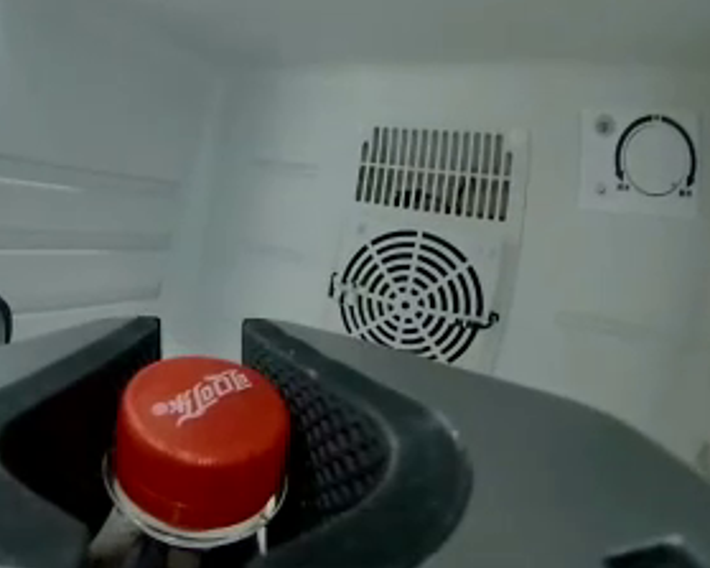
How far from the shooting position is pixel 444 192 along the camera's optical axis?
211 millimetres

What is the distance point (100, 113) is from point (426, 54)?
193 millimetres

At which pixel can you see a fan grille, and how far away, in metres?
[416,291], 0.230 metres

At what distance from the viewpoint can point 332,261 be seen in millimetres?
242

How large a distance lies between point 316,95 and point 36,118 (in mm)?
169

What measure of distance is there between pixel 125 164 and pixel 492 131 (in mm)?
218

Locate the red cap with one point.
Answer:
(199, 439)

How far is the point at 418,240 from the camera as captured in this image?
0.225m

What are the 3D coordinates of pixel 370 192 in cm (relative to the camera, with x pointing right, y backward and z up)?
(1.0, -22.5, 5.1)

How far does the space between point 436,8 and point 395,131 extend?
74mm

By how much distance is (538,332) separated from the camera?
8.40 inches

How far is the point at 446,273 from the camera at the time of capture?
0.224 meters

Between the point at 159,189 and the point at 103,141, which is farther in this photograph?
the point at 159,189

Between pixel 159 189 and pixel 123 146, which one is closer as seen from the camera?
pixel 123 146

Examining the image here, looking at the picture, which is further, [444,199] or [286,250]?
[286,250]

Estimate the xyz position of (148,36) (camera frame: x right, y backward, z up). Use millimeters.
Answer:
(-121, -178, 148)

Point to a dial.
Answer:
(652, 156)

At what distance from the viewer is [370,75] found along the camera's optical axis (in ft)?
0.664

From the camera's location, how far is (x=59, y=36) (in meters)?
0.134

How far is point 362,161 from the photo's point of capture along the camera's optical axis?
21.9cm
